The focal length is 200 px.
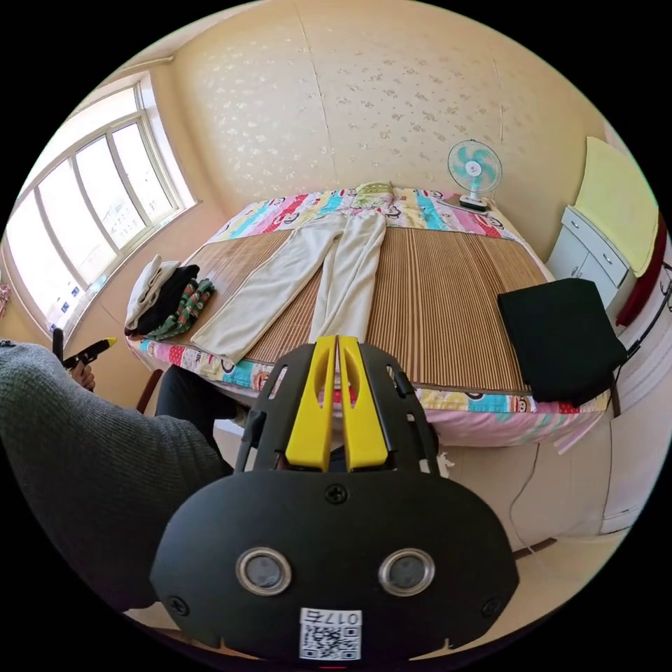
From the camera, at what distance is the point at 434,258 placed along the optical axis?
67.1 centimetres

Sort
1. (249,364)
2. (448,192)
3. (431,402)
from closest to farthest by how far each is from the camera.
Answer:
(431,402), (249,364), (448,192)

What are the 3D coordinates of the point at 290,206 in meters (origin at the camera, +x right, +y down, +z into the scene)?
(-0.374, -1.092, 1.321)

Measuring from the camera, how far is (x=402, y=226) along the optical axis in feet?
2.820

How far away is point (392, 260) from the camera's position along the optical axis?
69.4 centimetres

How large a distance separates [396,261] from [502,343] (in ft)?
1.533

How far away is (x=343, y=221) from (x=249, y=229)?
696mm

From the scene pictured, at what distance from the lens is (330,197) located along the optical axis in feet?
4.283

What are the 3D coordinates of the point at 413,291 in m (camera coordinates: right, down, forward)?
(0.242, -0.166, 0.586)

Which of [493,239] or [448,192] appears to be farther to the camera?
[448,192]

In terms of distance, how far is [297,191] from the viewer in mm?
1479

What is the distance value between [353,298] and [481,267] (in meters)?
0.534

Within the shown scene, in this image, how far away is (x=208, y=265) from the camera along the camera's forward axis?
0.964 m

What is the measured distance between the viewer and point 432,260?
26.33 inches

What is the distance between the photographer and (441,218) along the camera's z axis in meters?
0.879

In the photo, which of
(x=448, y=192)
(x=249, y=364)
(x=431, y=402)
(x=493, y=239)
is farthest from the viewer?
(x=448, y=192)

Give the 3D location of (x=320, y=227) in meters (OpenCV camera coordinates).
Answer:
(-0.083, -0.594, 0.902)

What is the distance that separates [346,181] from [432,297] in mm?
1439

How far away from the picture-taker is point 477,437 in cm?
42.2

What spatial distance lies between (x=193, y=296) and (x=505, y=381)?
1.085 metres

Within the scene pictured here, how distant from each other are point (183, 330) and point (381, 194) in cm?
138.7

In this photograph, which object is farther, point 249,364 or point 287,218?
point 287,218

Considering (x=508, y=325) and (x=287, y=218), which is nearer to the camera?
(x=508, y=325)
